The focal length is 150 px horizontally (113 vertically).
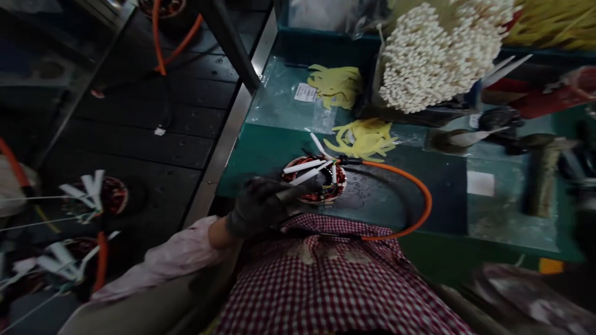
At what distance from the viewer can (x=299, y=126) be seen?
1.083ft

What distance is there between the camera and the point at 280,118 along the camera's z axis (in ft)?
1.101

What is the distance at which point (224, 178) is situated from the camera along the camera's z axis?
1.064 ft

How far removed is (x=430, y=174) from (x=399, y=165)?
0.223ft

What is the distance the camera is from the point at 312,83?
349 millimetres

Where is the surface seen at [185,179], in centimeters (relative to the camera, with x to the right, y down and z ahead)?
(-25.4, 3.4, 33.6)

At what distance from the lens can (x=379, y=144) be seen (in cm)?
31.8

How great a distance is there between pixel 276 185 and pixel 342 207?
177 millimetres

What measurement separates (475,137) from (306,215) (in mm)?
397

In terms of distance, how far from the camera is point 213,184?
0.328 metres

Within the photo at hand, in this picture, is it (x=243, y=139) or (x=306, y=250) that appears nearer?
(x=306, y=250)

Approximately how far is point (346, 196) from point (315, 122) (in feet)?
0.743

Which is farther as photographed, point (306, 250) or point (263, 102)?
point (263, 102)

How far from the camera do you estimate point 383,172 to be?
311 mm

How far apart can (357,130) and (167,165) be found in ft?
1.479

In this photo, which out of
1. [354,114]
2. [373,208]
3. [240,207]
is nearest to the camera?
[240,207]

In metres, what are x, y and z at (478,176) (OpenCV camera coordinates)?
(0.372, 0.021, 0.297)

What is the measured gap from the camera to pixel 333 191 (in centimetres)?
25.2

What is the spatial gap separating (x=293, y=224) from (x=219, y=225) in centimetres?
19.8

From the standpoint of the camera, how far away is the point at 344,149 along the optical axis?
0.318m

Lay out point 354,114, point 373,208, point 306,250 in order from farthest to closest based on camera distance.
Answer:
point 354,114, point 373,208, point 306,250

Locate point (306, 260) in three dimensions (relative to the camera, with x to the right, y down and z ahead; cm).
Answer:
(1.6, 18.8, 22.4)

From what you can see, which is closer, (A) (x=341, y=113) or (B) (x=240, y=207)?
(B) (x=240, y=207)
